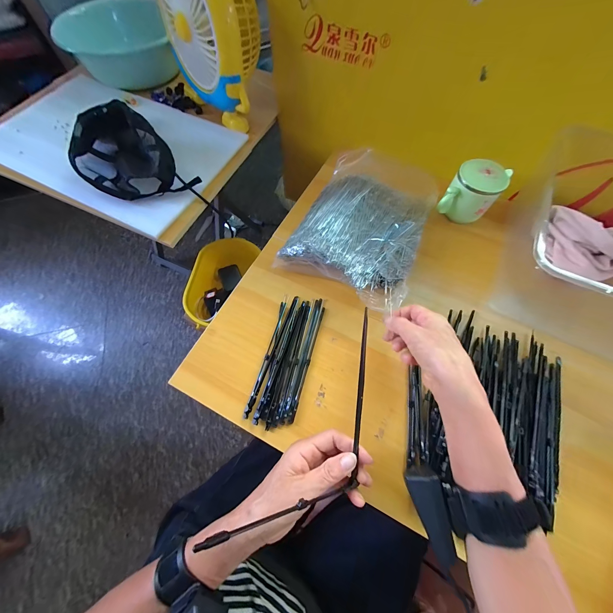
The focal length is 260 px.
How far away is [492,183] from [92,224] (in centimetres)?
142.1

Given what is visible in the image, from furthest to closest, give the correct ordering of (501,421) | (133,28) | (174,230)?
(133,28), (174,230), (501,421)

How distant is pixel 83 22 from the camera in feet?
1.935

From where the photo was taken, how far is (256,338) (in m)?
0.395

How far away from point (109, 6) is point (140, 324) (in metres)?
0.869

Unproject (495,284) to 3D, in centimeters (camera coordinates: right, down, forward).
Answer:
(31.8, -3.7, 43.6)

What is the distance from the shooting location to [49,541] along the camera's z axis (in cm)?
69.8

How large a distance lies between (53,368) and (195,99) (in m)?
0.952

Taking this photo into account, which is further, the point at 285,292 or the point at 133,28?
the point at 133,28

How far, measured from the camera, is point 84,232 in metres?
1.108

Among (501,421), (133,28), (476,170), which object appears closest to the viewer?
(501,421)

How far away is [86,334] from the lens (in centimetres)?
92.6

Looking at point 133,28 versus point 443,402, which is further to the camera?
point 133,28

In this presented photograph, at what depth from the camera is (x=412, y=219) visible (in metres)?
0.432

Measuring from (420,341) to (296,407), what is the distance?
0.186 m

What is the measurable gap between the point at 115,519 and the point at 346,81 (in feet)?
3.897

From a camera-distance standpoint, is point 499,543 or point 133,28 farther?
point 133,28

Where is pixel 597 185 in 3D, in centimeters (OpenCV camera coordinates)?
(50.5, -21.0, 45.0)

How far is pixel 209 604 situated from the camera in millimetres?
226

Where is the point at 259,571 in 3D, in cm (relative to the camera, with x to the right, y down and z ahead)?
(-6.0, 33.8, 33.0)

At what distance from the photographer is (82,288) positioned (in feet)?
3.327

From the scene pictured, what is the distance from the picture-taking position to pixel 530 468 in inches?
12.22

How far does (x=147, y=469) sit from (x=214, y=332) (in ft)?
2.179
